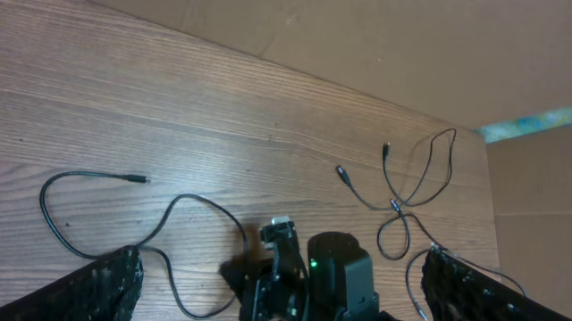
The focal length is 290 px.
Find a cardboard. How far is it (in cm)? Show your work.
Position in the image: (529, 159)
Edges: (529, 135), (529, 293)
Size in the image = 293 - 135 = 158 px
True size: about 41.3 cm
Distance = focal length * true size / size in the image = 290 * 41.3 / 158 = 75.8 cm
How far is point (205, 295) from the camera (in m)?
0.430
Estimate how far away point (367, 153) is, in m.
0.638
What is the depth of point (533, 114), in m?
0.721
